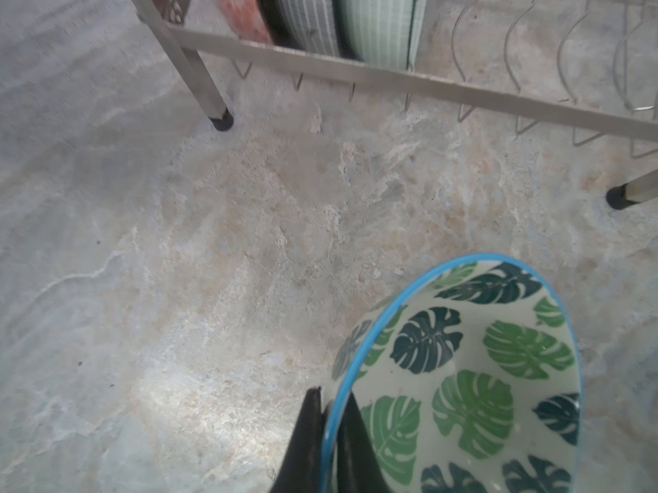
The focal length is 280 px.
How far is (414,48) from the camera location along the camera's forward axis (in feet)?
0.45

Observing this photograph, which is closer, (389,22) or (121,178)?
(389,22)

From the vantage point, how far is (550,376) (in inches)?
4.68

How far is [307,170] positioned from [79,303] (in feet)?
0.62

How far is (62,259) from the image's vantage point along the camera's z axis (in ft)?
0.68

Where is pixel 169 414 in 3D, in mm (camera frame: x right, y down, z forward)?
(-107, 105, 186)

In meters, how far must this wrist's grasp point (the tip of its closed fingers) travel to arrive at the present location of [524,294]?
0.09

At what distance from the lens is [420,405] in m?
0.12

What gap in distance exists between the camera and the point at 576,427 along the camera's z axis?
0.376 ft

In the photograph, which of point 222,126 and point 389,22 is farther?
point 222,126

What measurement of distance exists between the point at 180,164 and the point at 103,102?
87 millimetres

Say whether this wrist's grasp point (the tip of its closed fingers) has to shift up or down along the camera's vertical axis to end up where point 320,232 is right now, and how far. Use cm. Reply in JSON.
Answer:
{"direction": "up", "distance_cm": 6.0}

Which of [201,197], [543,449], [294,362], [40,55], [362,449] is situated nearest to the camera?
[362,449]

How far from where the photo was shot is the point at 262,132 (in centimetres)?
22.1

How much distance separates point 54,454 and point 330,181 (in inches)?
10.02

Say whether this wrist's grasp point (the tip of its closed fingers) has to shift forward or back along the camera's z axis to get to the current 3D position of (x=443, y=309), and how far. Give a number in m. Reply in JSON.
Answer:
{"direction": "forward", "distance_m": 0.027}

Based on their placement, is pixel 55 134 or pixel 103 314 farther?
pixel 55 134

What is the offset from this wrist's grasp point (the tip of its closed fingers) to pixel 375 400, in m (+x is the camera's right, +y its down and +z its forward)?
(0.019, 0.008, 0.018)

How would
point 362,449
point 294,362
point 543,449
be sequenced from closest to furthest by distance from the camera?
point 362,449, point 543,449, point 294,362

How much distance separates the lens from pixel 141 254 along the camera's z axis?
205 millimetres

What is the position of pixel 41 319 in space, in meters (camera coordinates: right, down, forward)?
(-0.205, 0.049, 0.198)

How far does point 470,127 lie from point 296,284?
17.8cm

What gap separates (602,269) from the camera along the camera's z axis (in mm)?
197

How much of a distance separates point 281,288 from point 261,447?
0.10 m

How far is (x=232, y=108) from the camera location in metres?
0.23

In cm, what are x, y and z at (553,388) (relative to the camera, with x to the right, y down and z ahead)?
(9.7, 5.7, 11.9)

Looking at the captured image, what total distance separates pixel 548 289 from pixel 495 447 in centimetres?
7.1
